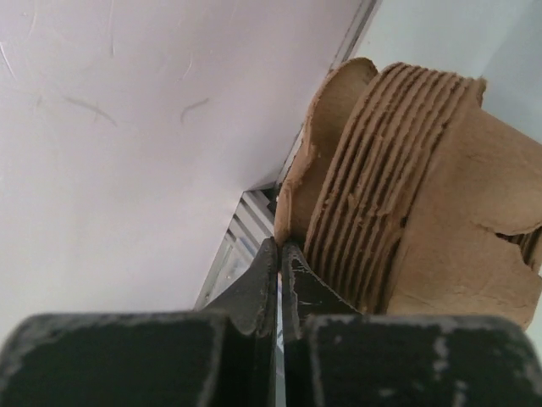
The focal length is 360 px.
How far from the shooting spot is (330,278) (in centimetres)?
12.9

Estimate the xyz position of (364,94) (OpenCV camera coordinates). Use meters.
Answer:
(0.033, -0.039, 0.128)

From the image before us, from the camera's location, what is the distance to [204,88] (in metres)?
0.362

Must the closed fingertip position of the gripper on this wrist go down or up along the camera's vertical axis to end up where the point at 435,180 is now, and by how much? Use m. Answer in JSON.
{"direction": "up", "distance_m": 0.026}

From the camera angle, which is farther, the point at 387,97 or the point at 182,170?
the point at 182,170

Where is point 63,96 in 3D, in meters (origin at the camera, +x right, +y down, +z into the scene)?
(-0.163, -0.085, 0.292)

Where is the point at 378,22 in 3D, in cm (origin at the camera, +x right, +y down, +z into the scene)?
(10.0, -16.9, 33.5)

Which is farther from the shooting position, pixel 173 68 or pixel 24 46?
pixel 173 68

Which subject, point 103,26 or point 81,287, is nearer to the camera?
point 103,26

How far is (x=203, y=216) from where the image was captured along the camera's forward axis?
499 mm

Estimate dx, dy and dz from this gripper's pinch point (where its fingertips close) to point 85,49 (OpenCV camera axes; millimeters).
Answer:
(-144, -134, 129)

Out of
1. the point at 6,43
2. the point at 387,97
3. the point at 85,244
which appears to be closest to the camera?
the point at 387,97

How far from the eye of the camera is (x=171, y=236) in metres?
0.487

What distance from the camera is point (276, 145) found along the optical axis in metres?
0.481

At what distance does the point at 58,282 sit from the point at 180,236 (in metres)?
0.150

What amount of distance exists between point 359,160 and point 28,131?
28.3cm

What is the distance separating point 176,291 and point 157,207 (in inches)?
7.90

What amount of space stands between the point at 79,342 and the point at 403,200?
10.9 centimetres

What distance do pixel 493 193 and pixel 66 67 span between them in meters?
0.297

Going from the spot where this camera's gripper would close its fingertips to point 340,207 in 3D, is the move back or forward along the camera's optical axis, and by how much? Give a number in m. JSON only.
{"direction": "back", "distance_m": 0.023}

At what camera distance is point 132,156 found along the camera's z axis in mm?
367

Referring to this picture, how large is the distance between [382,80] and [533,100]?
0.637 ft

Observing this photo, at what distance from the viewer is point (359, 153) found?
0.406ft

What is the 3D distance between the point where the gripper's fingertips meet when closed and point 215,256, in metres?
0.447

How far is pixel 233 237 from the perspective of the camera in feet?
1.781

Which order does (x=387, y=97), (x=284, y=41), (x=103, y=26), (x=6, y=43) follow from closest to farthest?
(x=387, y=97), (x=6, y=43), (x=103, y=26), (x=284, y=41)

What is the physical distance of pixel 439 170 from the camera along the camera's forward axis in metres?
0.120
